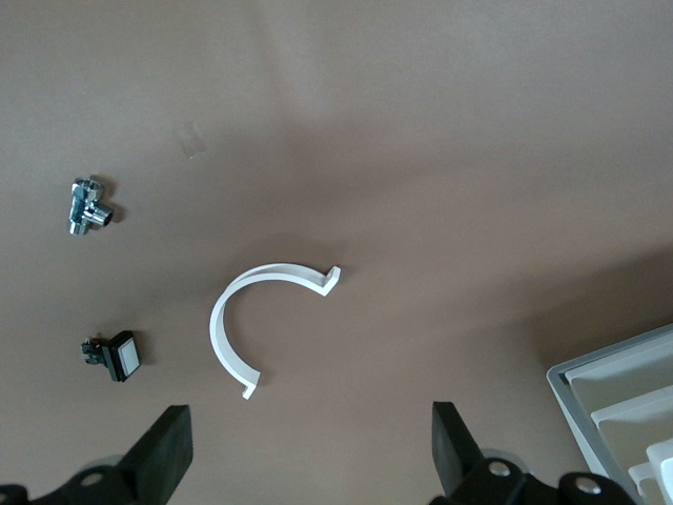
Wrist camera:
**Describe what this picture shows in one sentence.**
A shiny metal fitting, a small black part with a pale face and a white C-shaped piece lie on a plain beige-grey surface, with black gripper fingers at the bottom and part of a white compartmented container with a grey rim at the right.

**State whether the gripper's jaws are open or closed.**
The gripper's jaws are open.

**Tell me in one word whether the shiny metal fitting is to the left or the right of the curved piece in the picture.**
Left

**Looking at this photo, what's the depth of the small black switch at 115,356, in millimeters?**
It's 458 millimeters away.

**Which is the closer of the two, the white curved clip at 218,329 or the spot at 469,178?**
Pretty sure it's the spot at 469,178.

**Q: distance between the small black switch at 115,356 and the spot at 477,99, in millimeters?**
Looks like 464 millimeters.

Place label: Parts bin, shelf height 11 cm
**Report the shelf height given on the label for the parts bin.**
The shelf height is 11 cm.

